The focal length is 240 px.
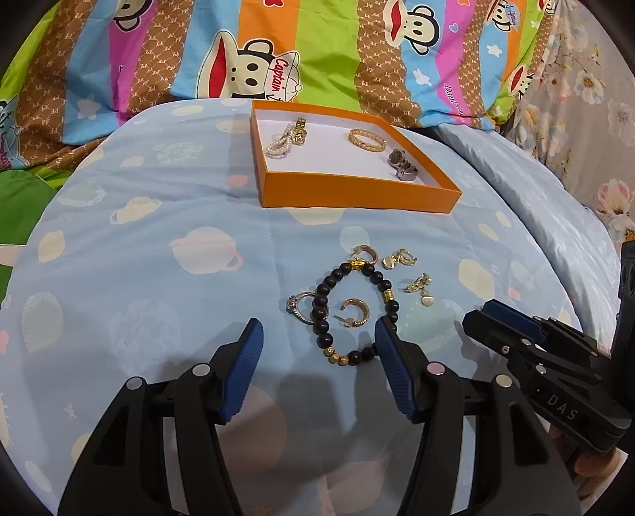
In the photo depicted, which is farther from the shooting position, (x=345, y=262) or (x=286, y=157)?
(x=286, y=157)

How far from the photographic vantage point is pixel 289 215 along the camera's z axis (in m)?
0.183

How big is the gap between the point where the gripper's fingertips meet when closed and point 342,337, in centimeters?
1.8

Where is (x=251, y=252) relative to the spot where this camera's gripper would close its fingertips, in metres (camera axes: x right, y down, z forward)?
(-0.043, -0.039, 0.024)

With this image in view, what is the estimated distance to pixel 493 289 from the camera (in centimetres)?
18.7

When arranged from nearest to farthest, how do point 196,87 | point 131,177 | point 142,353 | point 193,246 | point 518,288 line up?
point 142,353 → point 193,246 → point 131,177 → point 518,288 → point 196,87

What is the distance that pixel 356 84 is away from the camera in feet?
1.498

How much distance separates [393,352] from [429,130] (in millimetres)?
585

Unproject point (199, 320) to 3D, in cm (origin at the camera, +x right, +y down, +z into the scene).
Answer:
(-6.4, 3.4, 11.8)

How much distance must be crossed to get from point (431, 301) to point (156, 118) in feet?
1.377

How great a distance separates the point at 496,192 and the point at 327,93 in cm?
41.2

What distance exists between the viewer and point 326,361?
122 mm

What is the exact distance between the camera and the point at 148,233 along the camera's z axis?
0.143 m

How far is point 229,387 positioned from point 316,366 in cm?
5.8

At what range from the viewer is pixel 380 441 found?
0.097 m

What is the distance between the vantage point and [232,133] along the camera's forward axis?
0.258 m

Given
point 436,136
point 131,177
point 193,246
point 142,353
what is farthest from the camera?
point 436,136

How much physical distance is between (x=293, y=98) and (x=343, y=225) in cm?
38.2

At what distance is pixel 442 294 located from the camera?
16.9 cm

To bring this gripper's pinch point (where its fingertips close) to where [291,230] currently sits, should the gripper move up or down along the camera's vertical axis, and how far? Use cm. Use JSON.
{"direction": "up", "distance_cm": 5.5}

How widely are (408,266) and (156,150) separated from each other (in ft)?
0.921

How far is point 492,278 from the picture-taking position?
0.198m

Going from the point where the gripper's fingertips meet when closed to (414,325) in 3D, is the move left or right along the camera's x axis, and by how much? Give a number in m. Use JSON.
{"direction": "right", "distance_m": 0.064}

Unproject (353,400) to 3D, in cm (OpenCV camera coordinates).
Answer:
(1.8, 7.4, 11.0)

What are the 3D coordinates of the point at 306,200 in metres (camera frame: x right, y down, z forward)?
(-0.008, -0.045, 0.186)

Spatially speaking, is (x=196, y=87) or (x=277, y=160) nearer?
(x=277, y=160)

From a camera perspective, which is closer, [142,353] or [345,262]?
[142,353]
